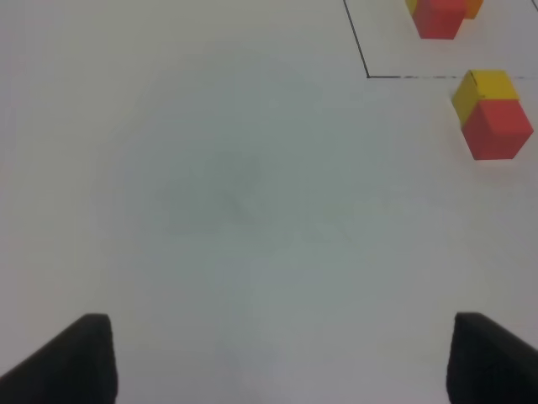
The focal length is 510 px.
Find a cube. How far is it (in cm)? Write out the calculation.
Pixel: (498, 128)
Edges: (497, 99), (497, 159)
Span in pixels = 159 − 99 = 60 px
True span ≈ 5.4 cm
Distance = focal length × true span ÷ span in pixels = 510 × 5.4 ÷ 60 = 45.9 cm
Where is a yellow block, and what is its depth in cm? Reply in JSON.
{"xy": [481, 84], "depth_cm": 47.4}
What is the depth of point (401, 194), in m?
0.441
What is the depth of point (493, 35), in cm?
58.3
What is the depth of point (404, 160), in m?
0.465
